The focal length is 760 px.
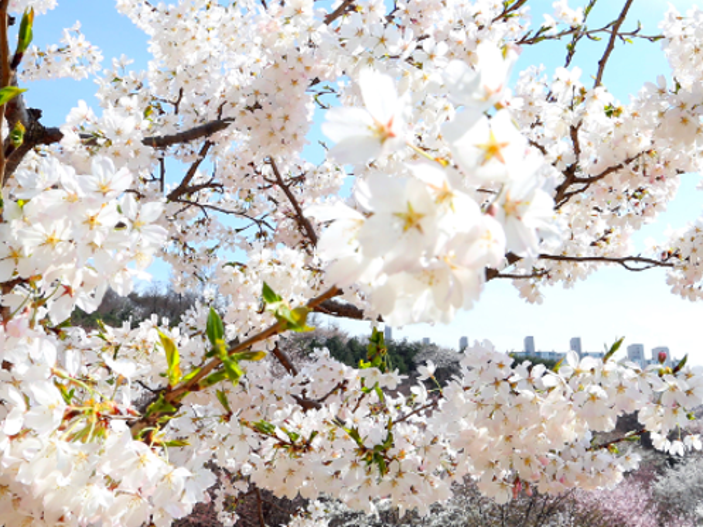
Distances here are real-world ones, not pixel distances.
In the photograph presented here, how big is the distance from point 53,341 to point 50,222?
0.25 metres

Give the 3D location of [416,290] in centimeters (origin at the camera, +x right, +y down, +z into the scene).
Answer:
(9, 3, 99)

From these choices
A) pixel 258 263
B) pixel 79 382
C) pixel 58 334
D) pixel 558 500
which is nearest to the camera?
pixel 79 382

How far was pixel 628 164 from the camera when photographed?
3.46 m

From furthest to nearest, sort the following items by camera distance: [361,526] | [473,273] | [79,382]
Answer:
[361,526] → [79,382] → [473,273]

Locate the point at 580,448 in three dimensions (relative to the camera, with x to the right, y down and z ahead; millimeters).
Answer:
(1128, 889, 3773)

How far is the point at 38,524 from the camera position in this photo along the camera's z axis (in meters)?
1.76

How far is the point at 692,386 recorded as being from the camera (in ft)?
11.0

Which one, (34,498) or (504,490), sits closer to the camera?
(34,498)

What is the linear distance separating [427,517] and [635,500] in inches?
236

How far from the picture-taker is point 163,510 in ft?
6.23

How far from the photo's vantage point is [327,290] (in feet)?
3.47

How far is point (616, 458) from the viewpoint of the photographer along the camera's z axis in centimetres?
381

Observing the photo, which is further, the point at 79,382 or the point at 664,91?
the point at 664,91

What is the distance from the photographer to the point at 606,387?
3.38 m

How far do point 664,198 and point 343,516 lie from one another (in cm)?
1918

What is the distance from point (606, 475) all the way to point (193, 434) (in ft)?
8.14

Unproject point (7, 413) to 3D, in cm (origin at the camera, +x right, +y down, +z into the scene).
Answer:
(-67, 29, 155)

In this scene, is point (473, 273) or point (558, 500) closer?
point (473, 273)

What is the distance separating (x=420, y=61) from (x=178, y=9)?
5.29 ft

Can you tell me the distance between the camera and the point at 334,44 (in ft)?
10.7

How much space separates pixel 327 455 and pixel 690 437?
2027 mm

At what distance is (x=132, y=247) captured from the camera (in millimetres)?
1572
